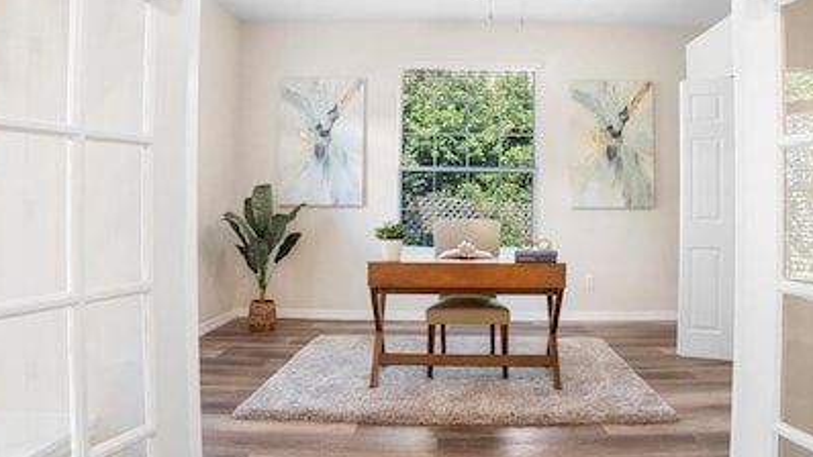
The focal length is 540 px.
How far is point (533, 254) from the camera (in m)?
3.10
